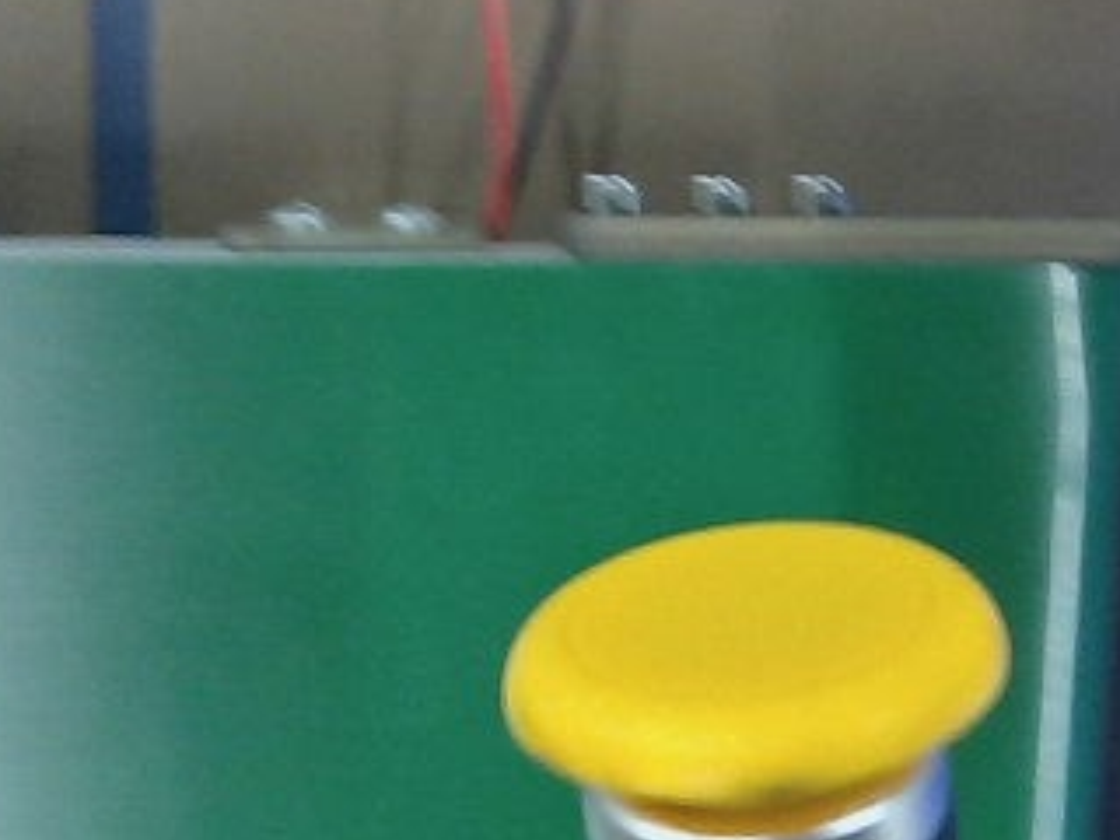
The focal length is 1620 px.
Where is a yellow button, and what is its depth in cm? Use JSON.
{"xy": [754, 677], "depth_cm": 13.0}
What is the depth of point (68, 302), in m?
0.211
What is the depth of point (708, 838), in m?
0.127
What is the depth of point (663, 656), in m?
0.133
